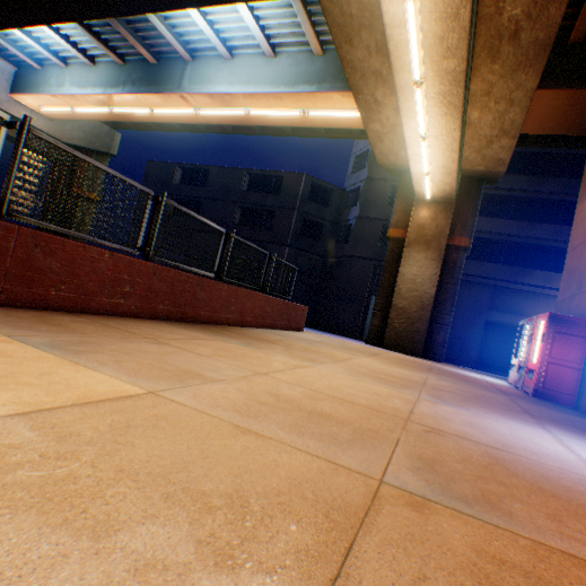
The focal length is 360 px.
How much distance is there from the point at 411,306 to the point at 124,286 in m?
10.9

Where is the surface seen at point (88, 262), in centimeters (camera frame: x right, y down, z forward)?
(-278, -41, 508)

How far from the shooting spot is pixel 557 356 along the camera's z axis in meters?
8.06

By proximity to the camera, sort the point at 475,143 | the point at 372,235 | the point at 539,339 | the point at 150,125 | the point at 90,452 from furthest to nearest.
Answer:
the point at 372,235, the point at 150,125, the point at 475,143, the point at 539,339, the point at 90,452

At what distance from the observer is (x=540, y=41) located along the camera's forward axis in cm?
682

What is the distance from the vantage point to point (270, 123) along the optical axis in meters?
14.4

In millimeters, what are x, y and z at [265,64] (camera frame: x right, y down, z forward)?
(-903, -7816, 12578)

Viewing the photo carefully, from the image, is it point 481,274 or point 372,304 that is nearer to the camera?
point 481,274

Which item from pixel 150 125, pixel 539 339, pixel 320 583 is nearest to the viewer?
pixel 320 583

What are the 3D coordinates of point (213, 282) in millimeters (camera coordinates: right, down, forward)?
(-1645, -204, 7682)

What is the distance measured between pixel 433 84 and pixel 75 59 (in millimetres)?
16364

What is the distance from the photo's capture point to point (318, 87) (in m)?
11.7

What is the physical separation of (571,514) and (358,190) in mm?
28900

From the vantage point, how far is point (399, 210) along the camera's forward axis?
14880 millimetres

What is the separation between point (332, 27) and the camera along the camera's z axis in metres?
7.84

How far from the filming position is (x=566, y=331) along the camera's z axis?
8.05 meters

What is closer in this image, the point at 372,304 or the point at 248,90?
the point at 248,90

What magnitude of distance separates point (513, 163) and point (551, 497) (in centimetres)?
2759

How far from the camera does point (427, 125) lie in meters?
9.39

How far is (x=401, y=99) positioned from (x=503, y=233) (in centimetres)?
1820

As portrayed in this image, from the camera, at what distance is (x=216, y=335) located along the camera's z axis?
6.03 m

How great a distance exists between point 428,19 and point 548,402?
798 centimetres

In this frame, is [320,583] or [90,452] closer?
[320,583]
